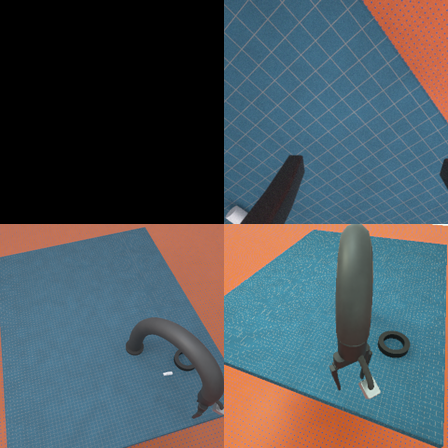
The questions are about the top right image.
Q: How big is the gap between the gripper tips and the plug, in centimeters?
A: About 20.3 cm.
